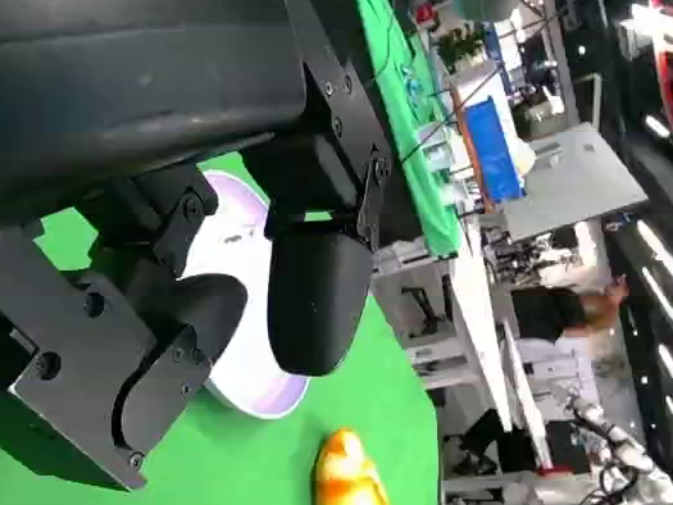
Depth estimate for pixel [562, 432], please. 9.0 feet
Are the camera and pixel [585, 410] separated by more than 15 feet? No
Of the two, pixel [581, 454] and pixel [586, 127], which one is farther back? Pixel [581, 454]
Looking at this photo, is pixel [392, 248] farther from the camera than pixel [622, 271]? No
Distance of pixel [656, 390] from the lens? 16.5 feet
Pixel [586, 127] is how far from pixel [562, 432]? 5.9 feet
